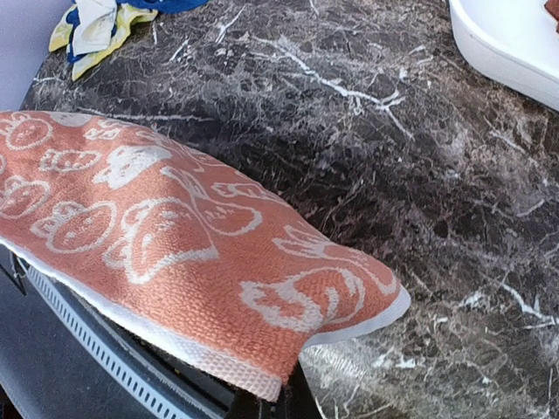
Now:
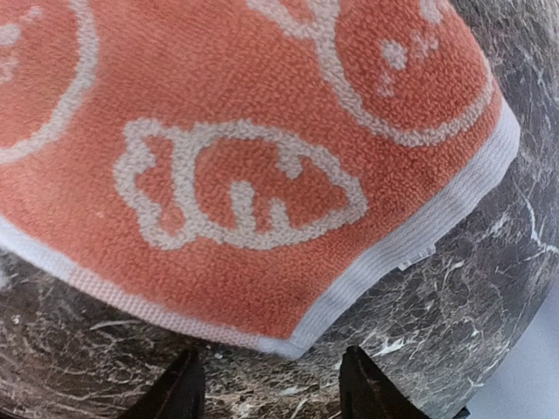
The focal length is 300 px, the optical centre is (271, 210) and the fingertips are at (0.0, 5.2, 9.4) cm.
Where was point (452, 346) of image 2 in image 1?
[464, 385]
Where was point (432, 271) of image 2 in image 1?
[422, 319]
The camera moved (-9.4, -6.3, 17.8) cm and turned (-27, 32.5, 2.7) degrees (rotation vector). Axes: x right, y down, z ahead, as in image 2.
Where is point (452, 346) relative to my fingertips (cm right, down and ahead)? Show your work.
Same point in image 1: (464, 385)
Lens distortion: too large to triangulate
Estimated depth: about 16.7 cm
Right of the camera: about 12.6 cm
Down from the camera: about 9.5 cm
Offset = (right, down, depth) - fingertips = (12.6, 9.5, 16.7) - (0.0, 5.2, 9.4) = (12.6, 4.3, 7.3) cm
Between the fingers? no
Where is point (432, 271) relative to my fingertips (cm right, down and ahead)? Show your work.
Same point in image 1: (422, 319)
Lens distortion: too large to triangulate
Estimated depth: about 12.6 cm
Right of the camera: about 7.7 cm
Down from the camera: about 2.9 cm
Offset = (right, down, depth) - fingertips = (7.7, 2.9, 12.6) - (0.0, 5.2, 9.4) = (7.7, -2.3, 3.2) cm
Between the fingers? no
